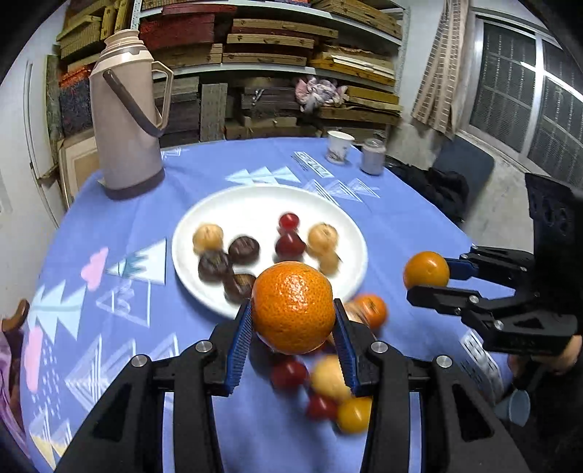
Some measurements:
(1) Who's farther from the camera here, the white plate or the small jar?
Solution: the small jar
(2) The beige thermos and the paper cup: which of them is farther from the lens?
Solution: the paper cup
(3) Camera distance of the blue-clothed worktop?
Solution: 40.1 cm
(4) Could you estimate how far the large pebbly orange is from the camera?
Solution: 9.2 cm
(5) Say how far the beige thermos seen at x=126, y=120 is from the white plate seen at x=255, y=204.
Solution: 31.7 cm
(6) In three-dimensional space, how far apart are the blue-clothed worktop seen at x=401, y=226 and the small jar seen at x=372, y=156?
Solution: 23.7 cm
